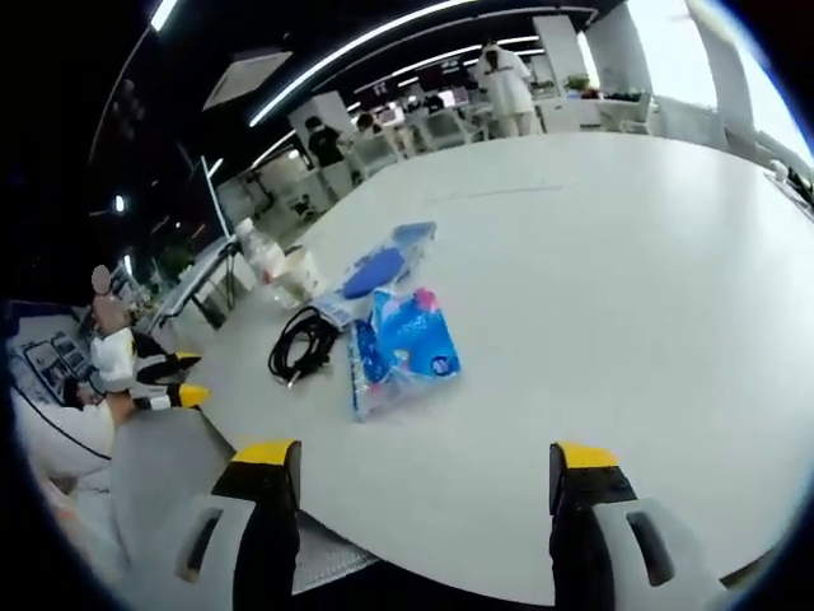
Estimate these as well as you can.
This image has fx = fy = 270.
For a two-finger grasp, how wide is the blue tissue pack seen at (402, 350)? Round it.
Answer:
11cm
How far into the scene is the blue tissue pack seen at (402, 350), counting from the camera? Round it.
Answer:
26cm
